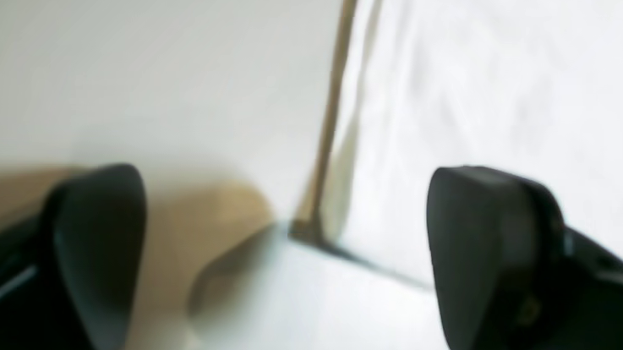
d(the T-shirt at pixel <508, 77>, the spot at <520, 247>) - 5.9 in
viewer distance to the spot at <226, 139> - 5.7 in
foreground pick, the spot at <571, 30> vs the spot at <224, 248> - the spot at <224, 248>
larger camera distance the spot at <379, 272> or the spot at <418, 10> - the spot at <418, 10>
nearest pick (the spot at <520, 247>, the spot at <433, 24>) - the spot at <520, 247>
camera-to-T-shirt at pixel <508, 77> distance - 8.0 in
